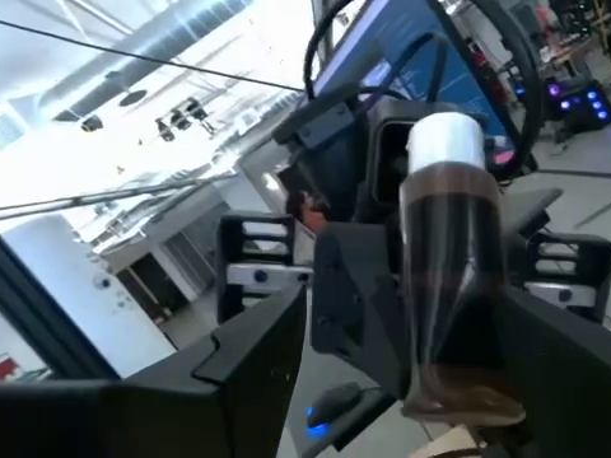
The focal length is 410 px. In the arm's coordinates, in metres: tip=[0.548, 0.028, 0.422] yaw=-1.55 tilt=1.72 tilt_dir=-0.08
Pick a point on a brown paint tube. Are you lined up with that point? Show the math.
Brown paint tube: pixel (449, 274)
Where the gripper would land if it went straight down: (416, 320)
Error right in the picture ~ 0.014 m
Error up in the picture ~ 0.000 m
Picture right, in the arm's axes = (cos(yaw), sin(yaw)) = (cos(-1.55), sin(-1.55)) = (0.021, -1.000)
Picture up, in the arm's axes = (-sin(yaw), cos(yaw)) = (1.000, 0.021)
Move = error right * picture right + error up * picture up = 0.014 * (0.021, -1.000) + 0.000 * (1.000, 0.021) = (0.000, -0.014) m
Target = tip + move = (0.548, 0.028) + (0.000, -0.014) = (0.548, 0.014) m
Length of the move = sqrt(0.000**2 + (-0.014)**2) = 0.014 m
Lined up (within 0.02 m)? 0.014 < 0.02, so yes
